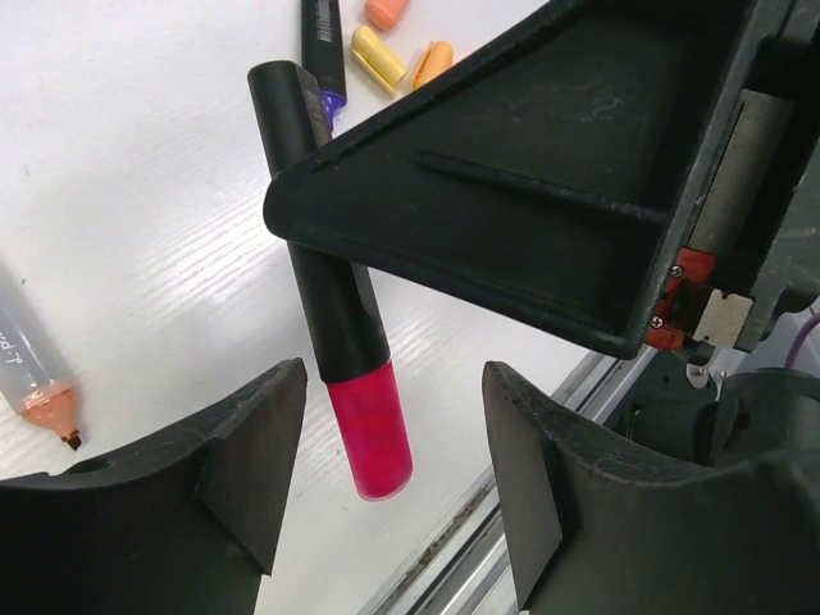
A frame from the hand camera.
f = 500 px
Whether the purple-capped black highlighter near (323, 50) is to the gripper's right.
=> No.
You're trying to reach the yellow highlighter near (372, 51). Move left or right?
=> left
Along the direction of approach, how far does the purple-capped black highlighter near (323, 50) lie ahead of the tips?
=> Close to 230 mm.
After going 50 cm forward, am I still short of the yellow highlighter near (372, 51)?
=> No.
